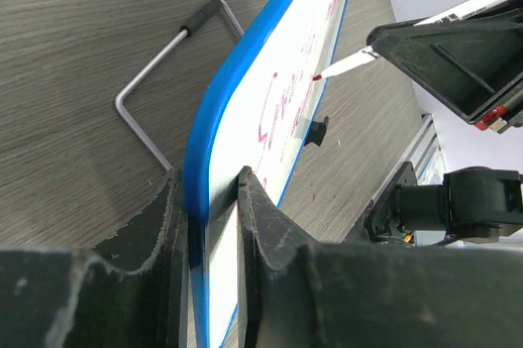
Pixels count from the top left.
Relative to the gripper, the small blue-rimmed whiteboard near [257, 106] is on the right.
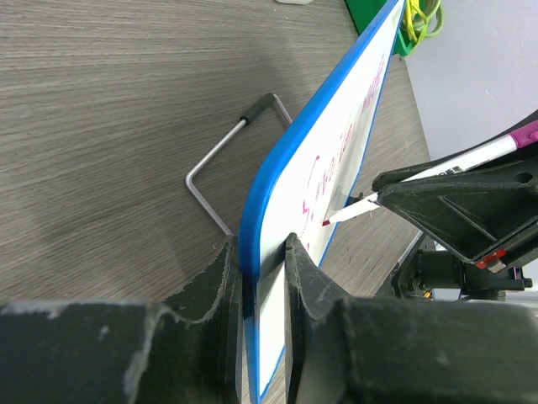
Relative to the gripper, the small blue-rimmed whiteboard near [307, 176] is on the right.
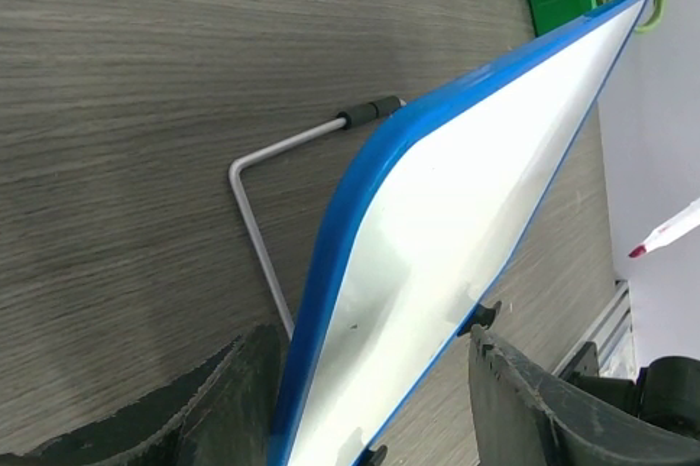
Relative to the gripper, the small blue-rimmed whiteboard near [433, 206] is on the right.
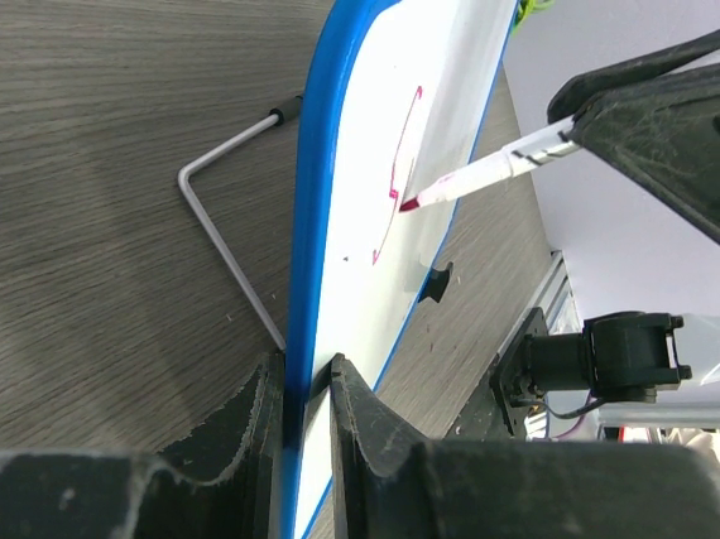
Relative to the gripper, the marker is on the right.
